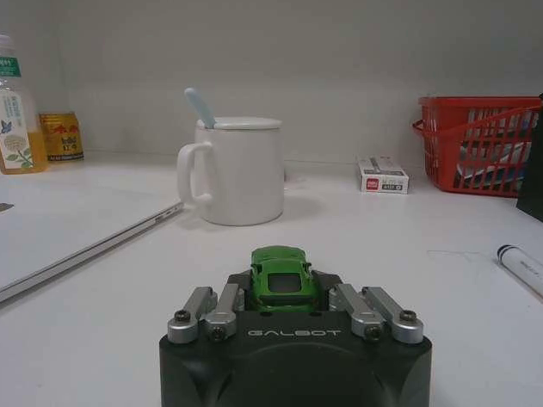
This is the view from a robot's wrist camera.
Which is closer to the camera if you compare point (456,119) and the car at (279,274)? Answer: car at (279,274)
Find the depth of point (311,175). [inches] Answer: 20.8
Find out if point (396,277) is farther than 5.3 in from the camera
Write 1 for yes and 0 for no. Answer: 1
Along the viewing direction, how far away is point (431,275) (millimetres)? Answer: 237
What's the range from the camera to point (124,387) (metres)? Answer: 0.143
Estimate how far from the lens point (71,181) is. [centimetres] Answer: 47.8
